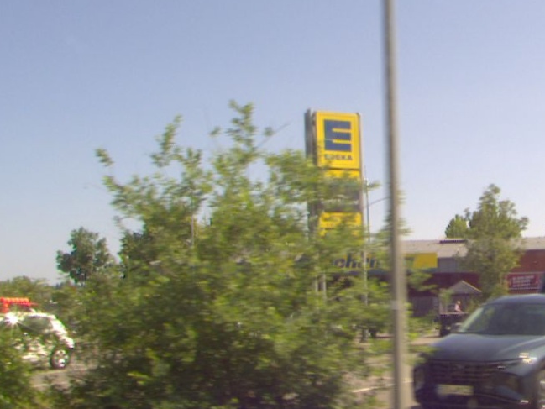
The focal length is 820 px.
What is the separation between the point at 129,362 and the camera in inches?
515

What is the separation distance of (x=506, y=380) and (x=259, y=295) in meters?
3.22

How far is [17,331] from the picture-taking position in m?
14.4

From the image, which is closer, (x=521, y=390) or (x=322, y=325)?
(x=521, y=390)

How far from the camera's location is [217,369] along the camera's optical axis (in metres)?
11.1

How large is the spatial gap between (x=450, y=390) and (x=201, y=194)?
393 cm

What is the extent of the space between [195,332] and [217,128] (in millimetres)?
2586

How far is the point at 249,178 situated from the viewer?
11.3 m

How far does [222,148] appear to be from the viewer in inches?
456

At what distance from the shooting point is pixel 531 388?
987 cm

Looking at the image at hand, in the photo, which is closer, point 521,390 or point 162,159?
point 521,390

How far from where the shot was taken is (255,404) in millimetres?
11230

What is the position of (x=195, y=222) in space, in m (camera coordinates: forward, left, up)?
(11.06, 0.96, -0.24)

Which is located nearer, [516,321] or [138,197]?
[138,197]

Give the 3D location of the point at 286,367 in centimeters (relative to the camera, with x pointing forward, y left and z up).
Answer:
(1068, -18, -202)

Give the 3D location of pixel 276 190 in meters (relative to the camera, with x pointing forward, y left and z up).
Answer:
(11.11, -0.08, 0.18)

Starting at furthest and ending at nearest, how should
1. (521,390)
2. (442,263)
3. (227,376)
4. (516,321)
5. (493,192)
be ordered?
1. (442,263)
2. (493,192)
3. (516,321)
4. (227,376)
5. (521,390)

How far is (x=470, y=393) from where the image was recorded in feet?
33.1

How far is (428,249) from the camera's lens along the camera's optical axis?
6729 cm

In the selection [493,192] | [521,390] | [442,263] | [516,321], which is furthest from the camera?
[442,263]

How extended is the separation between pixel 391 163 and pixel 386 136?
0.22 m

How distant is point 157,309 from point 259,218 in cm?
192

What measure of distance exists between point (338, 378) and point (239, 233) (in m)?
2.41
